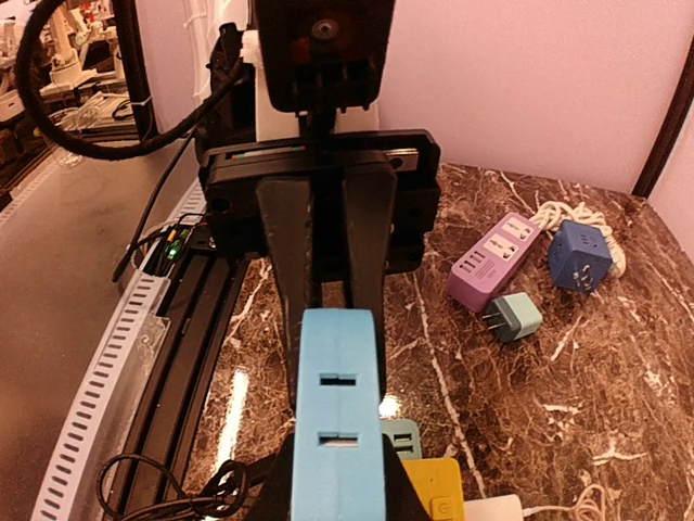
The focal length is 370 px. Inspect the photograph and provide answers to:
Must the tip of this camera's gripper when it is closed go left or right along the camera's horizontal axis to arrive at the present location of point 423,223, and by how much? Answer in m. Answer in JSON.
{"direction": "right", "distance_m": 0.034}

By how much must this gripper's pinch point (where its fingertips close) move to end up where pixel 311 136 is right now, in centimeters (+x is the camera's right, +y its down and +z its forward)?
(-1.1, -10.5, 5.9)

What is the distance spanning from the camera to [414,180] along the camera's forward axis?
137 mm

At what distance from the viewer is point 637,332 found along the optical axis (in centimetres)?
34.0

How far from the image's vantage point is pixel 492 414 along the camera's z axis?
0.929 ft

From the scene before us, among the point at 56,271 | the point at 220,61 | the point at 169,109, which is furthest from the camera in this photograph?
the point at 169,109

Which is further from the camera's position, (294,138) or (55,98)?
(55,98)

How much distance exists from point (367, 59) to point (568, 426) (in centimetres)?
33.6

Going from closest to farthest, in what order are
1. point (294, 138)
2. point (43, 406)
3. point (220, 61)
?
point (294, 138) < point (220, 61) < point (43, 406)

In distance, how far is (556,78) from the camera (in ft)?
1.65

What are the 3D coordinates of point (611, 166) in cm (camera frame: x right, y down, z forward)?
(55.7, -19.3, 59.7)

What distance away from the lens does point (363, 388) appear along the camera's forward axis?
0.07m

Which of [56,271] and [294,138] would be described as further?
[56,271]

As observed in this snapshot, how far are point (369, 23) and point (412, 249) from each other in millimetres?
94

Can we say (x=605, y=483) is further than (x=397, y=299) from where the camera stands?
No

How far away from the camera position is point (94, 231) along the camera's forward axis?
16.84 inches

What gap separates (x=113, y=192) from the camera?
494mm

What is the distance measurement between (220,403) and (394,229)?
225mm

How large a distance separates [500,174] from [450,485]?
1.742 feet

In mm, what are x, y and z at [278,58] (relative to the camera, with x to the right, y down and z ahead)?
(-16, -56, 92)

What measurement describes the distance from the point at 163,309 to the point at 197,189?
0.22 m

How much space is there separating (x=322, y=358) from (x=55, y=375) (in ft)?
1.16

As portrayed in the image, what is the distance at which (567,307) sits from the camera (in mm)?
368

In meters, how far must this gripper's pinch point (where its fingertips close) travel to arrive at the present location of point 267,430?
0.20

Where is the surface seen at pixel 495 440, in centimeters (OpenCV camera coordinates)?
(13.1, 14.8, 26.5)

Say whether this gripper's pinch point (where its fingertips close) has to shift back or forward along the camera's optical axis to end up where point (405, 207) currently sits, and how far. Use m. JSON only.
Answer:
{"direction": "forward", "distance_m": 0.043}

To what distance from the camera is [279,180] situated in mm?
132
